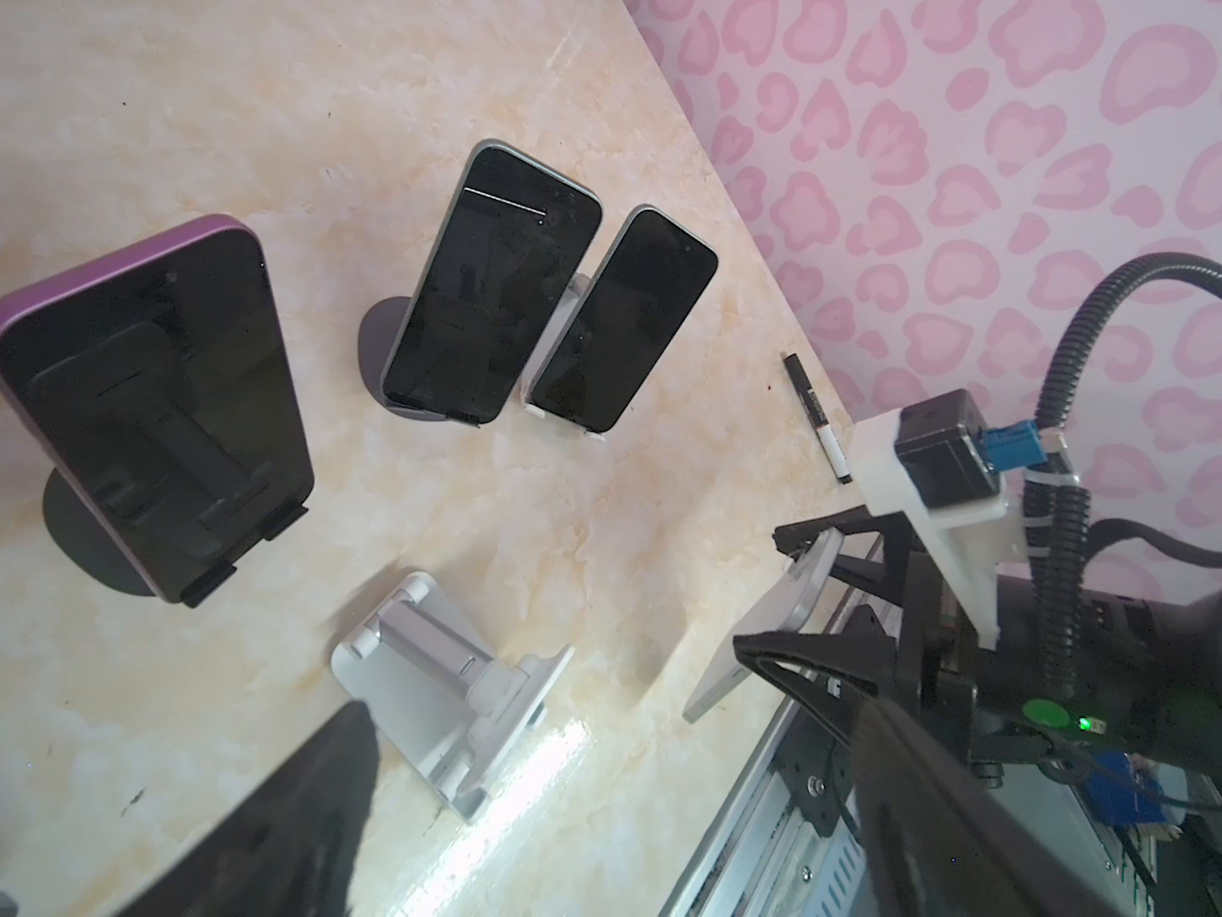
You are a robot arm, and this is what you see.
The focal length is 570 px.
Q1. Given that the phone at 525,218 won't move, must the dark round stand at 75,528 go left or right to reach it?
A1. right

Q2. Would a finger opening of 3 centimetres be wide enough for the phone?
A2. no

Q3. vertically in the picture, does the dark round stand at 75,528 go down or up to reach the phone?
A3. up

